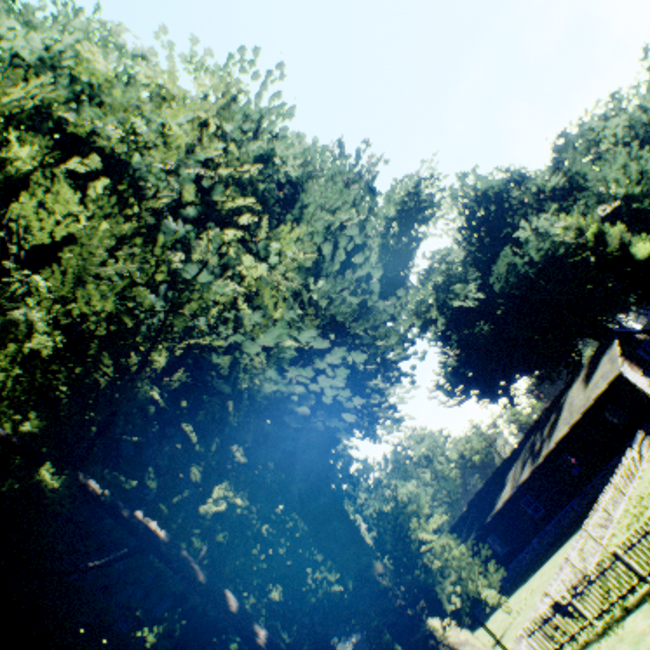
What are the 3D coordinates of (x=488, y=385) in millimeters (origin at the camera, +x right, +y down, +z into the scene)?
(15788, 5816, 52105)

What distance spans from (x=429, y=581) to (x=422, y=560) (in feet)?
3.66

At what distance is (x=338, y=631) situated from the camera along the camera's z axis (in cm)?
5671

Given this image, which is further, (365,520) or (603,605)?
(365,520)

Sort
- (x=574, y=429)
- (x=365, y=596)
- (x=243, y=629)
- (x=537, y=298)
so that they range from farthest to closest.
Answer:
(x=537, y=298) → (x=574, y=429) → (x=365, y=596) → (x=243, y=629)

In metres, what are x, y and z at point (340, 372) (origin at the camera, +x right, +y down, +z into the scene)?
(0.53, 1.40, 16.58)

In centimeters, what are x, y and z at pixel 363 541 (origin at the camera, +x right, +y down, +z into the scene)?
(197, 1051, 2694)

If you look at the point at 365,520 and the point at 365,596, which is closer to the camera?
the point at 365,596

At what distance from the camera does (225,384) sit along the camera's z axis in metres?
16.9

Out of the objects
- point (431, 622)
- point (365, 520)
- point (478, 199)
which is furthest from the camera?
point (365, 520)

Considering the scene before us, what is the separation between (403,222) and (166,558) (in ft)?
106

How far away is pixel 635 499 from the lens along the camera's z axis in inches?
1022

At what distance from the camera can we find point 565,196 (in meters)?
61.6

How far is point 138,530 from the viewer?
38.1 ft

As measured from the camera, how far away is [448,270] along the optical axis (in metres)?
40.1

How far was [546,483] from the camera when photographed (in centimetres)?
3996

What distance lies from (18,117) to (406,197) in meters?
30.1

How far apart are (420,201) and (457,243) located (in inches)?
788

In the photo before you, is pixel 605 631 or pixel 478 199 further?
pixel 478 199

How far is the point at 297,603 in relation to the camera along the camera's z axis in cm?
3317

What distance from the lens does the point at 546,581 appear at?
30554 millimetres

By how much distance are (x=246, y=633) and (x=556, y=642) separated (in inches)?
474

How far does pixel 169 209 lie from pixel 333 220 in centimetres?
802
